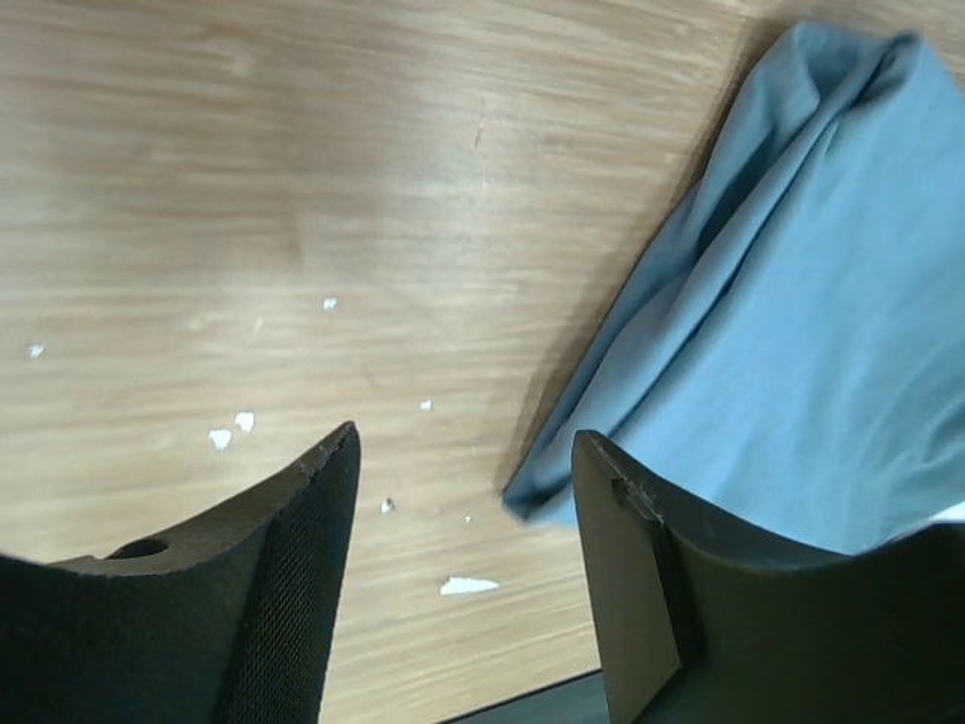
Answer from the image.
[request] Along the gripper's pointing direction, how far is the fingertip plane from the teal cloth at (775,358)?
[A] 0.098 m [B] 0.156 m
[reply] A
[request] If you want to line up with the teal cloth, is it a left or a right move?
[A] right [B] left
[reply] A
